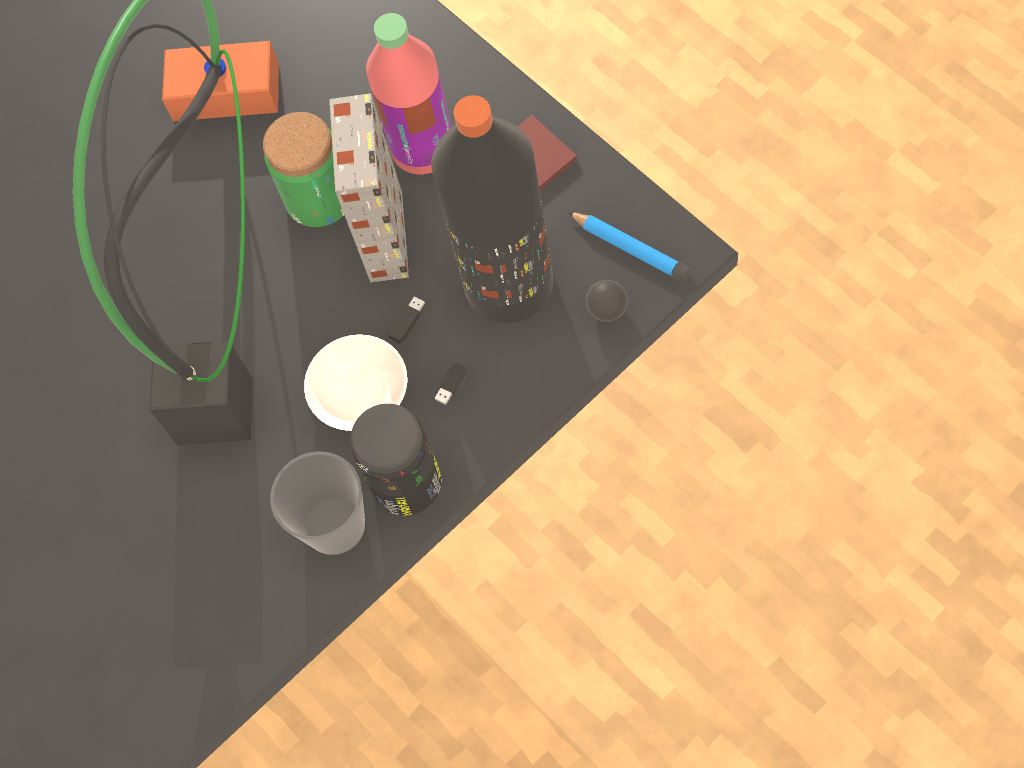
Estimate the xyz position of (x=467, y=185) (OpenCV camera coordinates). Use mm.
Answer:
(-37, -166, 1372)

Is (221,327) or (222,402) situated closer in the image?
(222,402)

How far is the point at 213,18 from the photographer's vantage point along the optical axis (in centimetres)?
164.4

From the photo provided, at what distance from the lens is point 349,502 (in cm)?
153.4

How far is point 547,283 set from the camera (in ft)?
5.168

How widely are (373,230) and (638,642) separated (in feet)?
2.694

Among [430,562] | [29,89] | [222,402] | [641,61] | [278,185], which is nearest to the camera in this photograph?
[222,402]

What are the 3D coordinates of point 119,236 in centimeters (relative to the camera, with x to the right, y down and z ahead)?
(-32.9, -12.4, 137.8)

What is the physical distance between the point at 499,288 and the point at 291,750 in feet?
2.823

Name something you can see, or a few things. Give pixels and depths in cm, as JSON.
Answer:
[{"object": "box", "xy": [368, 187], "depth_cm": 145.9}, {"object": "bottle", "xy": [407, 94], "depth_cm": 153.6}]

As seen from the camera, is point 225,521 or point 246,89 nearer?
point 225,521

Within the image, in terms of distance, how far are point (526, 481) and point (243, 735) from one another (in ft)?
1.641

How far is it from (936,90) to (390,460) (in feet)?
4.356

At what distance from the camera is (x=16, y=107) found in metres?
1.748

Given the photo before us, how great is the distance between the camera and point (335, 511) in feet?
5.026

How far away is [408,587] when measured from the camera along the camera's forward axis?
2.188m

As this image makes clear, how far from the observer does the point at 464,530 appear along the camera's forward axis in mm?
2212

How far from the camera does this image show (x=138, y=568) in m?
1.532
